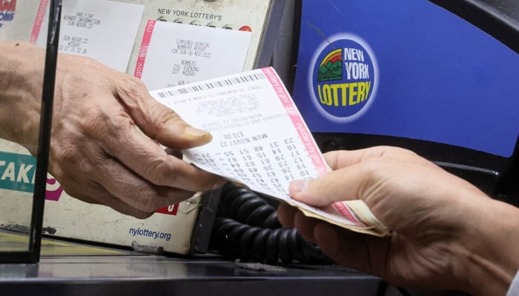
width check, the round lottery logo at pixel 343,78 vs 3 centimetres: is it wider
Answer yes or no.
Yes.
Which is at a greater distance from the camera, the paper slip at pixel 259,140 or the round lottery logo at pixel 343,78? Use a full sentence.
Of the paper slip at pixel 259,140 and the round lottery logo at pixel 343,78, the camera is farther from the round lottery logo.
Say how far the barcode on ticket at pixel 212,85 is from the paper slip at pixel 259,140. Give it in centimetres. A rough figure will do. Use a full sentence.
A straight line from the barcode on ticket at pixel 212,85 to the paper slip at pixel 259,140 would be 6 centimetres long.
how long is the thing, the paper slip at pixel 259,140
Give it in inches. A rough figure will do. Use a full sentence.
The actual length of the paper slip at pixel 259,140 is close to 6 inches.
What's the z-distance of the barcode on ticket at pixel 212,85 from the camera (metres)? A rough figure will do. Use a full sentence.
Seen from the camera, the barcode on ticket at pixel 212,85 lies at a depth of 0.67 metres.
